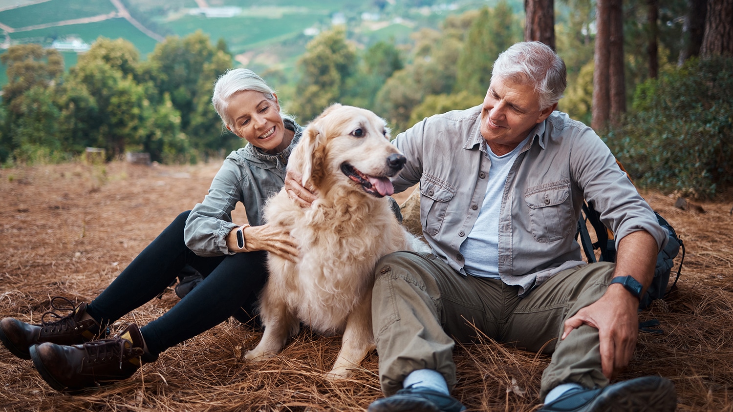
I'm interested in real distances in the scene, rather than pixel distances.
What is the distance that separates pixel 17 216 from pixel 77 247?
2.48m

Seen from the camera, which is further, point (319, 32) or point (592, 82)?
point (319, 32)

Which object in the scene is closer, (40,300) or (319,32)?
(40,300)

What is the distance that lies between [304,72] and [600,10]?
43017mm

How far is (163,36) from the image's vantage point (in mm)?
50062

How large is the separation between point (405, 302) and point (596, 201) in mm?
1122

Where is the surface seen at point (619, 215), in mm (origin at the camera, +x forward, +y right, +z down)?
(2158, 1209, 43)

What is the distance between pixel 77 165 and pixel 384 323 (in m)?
12.7

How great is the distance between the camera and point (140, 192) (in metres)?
9.54

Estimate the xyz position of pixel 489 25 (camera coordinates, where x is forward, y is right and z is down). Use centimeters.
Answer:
(3372, 918, -1352)

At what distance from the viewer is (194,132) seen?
35750 millimetres

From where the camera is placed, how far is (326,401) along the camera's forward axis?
6.75 ft

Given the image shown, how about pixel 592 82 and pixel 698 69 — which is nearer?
pixel 698 69

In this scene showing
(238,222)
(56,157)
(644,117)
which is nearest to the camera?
(238,222)

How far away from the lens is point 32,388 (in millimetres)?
2258

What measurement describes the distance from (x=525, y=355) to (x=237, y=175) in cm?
191

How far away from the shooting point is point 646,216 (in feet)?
6.85

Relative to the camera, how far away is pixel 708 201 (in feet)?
20.0

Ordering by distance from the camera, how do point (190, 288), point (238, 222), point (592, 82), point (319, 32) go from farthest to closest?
point (319, 32), point (592, 82), point (238, 222), point (190, 288)

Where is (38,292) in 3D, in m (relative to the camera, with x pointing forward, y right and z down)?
(3.61, -2.62, 0.69)

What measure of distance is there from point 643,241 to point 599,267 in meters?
0.23

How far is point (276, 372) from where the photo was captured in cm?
233

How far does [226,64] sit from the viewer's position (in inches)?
1592
